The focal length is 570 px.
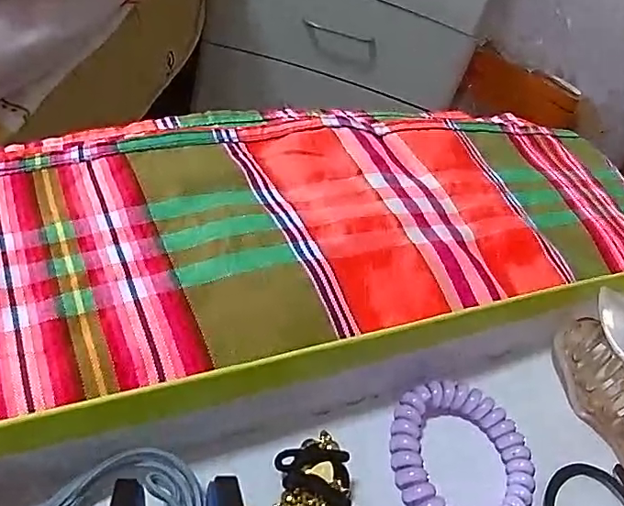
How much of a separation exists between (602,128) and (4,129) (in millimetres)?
1315

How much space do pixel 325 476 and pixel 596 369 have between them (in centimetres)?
11.5

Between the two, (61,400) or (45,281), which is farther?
(45,281)

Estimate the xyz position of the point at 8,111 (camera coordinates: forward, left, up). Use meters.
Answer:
(0.407, 0.239, 0.126)

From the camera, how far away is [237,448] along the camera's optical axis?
0.139 meters

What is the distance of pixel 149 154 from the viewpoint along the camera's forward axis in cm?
21.1

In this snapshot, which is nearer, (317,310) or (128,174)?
(317,310)

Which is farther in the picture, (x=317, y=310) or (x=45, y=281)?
(x=317, y=310)

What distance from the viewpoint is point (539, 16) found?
3.537 feet

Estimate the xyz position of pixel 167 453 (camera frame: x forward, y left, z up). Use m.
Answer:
(0.125, 0.034, -0.048)

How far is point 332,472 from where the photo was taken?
13.4 centimetres

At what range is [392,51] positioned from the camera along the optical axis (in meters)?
0.791

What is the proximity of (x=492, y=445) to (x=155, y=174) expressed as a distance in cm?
15.1

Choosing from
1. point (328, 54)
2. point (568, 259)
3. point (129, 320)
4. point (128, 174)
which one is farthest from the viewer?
point (328, 54)

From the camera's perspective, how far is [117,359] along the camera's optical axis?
147 mm

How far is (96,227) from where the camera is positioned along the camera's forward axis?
0.177 m

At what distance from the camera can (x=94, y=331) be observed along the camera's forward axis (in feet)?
0.494

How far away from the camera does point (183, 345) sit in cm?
15.6

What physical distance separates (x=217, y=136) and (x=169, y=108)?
2.052 ft

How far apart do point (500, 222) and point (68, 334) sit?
0.195 m

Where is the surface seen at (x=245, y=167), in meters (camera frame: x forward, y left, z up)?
(0.222, 0.025, 0.034)

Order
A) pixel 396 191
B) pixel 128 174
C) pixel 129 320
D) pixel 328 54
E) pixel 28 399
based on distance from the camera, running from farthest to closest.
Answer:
pixel 328 54 > pixel 396 191 > pixel 128 174 > pixel 129 320 > pixel 28 399

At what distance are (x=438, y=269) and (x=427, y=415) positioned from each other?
0.212ft
